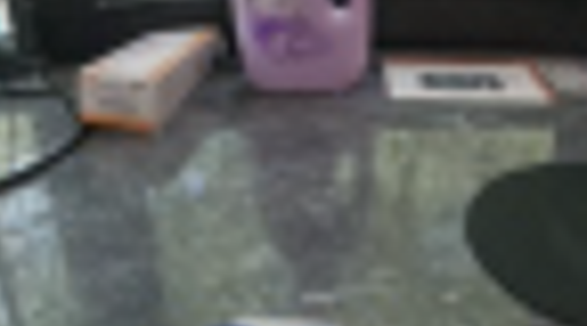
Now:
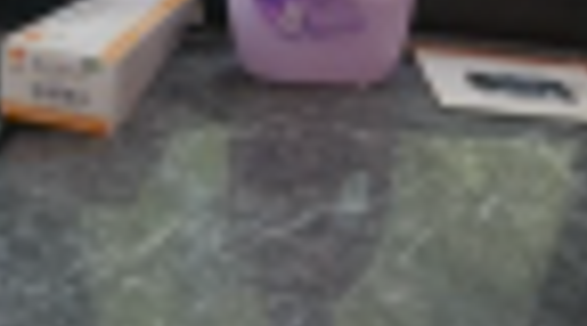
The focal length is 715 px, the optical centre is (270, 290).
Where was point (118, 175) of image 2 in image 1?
[161, 159]
